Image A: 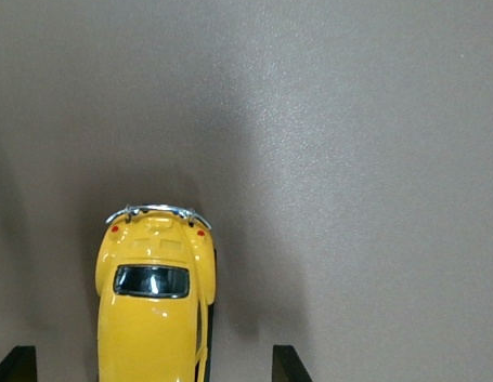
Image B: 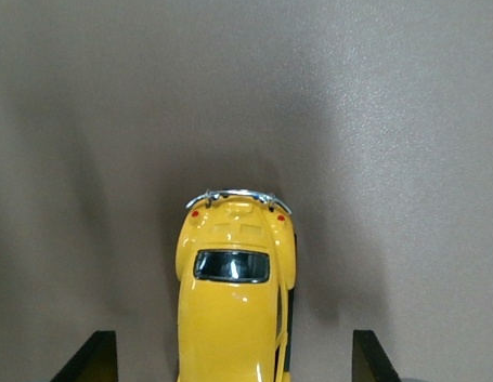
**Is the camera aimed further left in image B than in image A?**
Yes.

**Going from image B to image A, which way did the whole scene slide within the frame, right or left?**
Left.

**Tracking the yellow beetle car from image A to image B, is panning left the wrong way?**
Yes.

